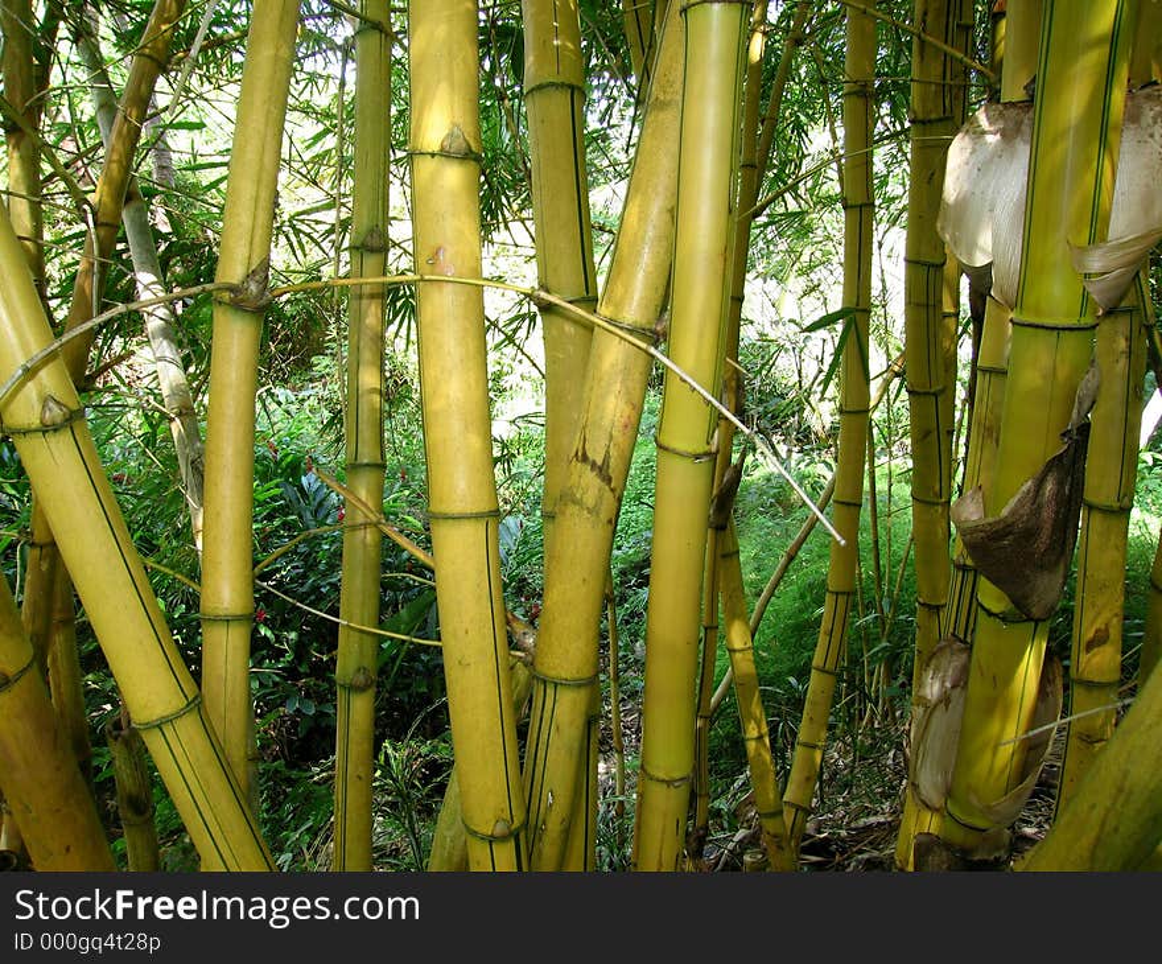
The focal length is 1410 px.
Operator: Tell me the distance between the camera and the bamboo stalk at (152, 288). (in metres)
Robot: 2.50m
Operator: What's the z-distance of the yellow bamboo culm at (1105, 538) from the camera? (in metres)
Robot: 1.84m
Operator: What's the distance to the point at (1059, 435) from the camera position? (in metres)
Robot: 1.56m
